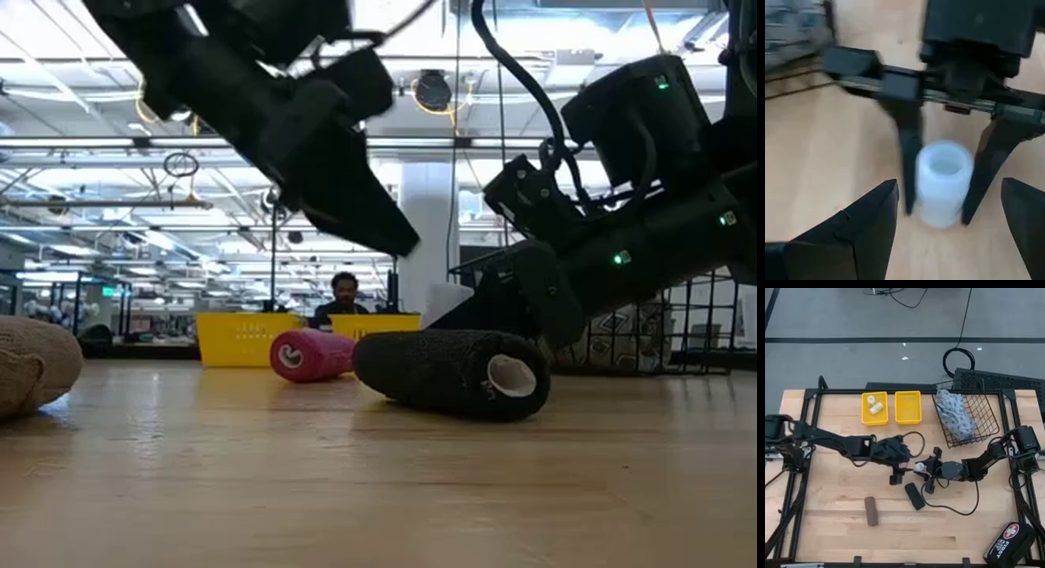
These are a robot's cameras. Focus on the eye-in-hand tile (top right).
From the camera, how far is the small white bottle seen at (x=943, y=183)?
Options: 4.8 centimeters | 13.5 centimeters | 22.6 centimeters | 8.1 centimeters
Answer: 13.5 centimeters
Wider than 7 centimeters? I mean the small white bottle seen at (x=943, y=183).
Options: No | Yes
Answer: No
